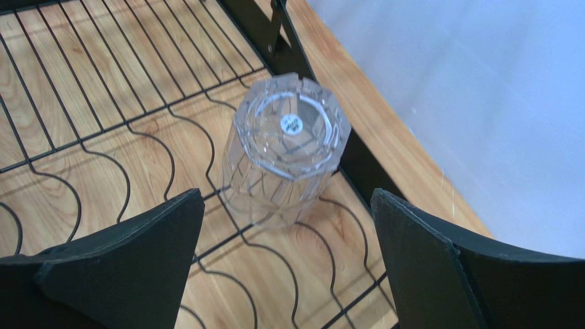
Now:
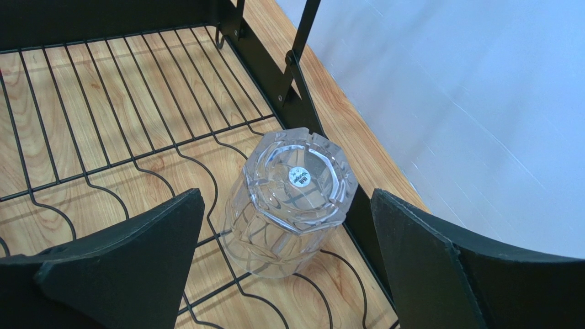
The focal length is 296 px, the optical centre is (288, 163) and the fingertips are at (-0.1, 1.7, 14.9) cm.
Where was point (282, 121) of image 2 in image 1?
[274, 72]
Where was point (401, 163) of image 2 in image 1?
[399, 109]
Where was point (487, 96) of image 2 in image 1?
[485, 31]
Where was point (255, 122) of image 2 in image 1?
[246, 76]
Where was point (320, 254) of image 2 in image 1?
[320, 203]
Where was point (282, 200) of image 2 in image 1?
[276, 149]
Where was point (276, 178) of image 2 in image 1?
[268, 127]
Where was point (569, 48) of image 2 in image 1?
out of view
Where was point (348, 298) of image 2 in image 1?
[350, 242]
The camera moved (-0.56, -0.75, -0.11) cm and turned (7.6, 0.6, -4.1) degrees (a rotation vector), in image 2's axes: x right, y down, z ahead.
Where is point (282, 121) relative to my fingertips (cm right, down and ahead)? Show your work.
In image 1: (274, 72)
Lens distortion: small
With the camera's turn undone = (274, 72) rotated by (-7.6, -0.6, 4.1) degrees = (276, 113)
Parallax in y = 113 - 121 = -8 px, too small to triangulate
Depth by eye ≈ 30.2 cm
Right of the camera = (x - centre x) × depth / focal length = (282 - 288) × 30.2 / 296 = -0.6 cm
Down from the camera = (y - centre y) × depth / focal length = (121 - 163) × 30.2 / 296 = -4.3 cm
Offset = (right, down, depth) - fingertips = (-0.6, -4.3, 30.2) - (-0.1, 1.7, 14.9) = (-0.5, -6.0, 15.3) cm
Would closing now pinch that exact spot? no
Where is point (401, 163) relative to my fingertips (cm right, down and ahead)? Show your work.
In image 1: (399, 109)
Lens distortion: small
With the camera's turn undone = (399, 109) rotated by (-7.6, -0.6, 4.1) degrees = (396, 157)
Parallax in y = 157 - 163 = -6 px, too small to triangulate
Depth by eye ≈ 33.1 cm
Right of the camera = (x - centre x) × depth / focal length = (401 - 288) × 33.1 / 296 = 12.6 cm
Down from the camera = (y - centre y) × depth / focal length = (163 - 163) × 33.1 / 296 = 0.0 cm
Offset = (right, down, depth) - fingertips = (12.6, 0.0, 33.1) - (-0.1, 1.7, 14.9) = (12.7, -1.7, 18.2) cm
Would closing now pinch that exact spot? no
